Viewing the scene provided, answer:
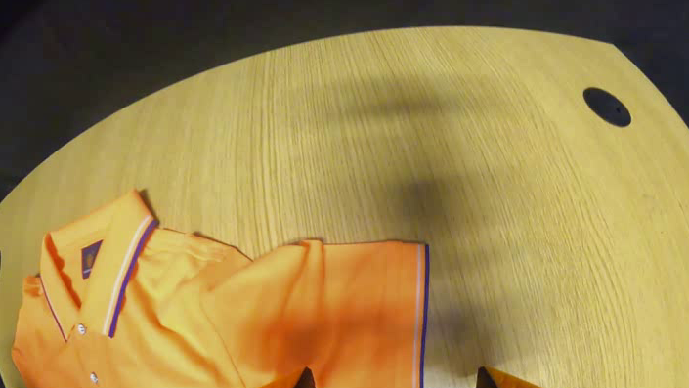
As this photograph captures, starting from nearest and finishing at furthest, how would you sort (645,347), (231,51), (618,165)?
(645,347)
(618,165)
(231,51)

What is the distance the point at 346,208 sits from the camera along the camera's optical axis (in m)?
0.199

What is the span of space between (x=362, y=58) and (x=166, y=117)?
200mm

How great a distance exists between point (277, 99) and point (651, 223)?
1.083 ft

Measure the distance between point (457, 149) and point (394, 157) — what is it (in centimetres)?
4.6

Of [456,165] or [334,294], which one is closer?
[334,294]

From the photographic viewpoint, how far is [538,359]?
13.4 centimetres

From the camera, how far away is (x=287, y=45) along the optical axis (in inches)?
11.67

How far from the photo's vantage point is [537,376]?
5.05 inches

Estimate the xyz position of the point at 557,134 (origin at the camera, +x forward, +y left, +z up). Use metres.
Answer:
(0.206, -0.165, 0.063)

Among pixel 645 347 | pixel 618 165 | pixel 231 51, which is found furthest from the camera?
pixel 231 51

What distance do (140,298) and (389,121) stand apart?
236 millimetres

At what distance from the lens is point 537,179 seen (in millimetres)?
190

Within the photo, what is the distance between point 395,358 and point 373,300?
40mm

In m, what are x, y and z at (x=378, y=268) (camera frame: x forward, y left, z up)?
(0.177, -0.020, -0.049)

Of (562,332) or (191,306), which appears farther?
(191,306)

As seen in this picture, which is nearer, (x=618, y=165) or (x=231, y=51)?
(x=618, y=165)

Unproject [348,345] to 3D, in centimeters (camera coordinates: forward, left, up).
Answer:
(15.7, 0.0, -9.5)

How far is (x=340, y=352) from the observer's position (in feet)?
0.511

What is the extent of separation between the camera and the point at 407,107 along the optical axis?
23.3 centimetres

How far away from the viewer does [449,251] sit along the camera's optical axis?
0.176 meters

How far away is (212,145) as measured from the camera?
0.802 ft

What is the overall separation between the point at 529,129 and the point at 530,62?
0.112 meters
